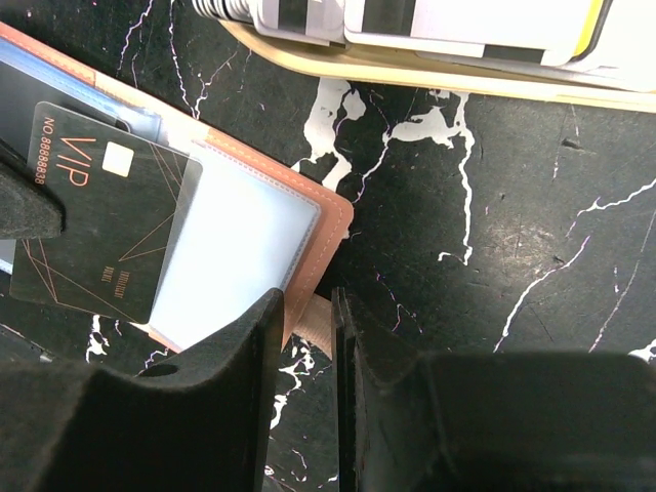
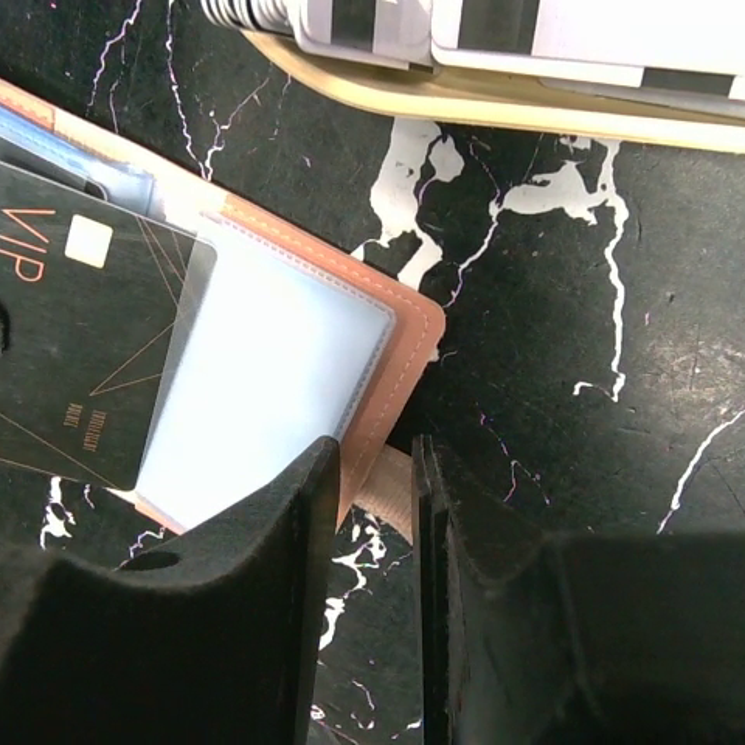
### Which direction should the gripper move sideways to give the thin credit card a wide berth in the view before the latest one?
Right

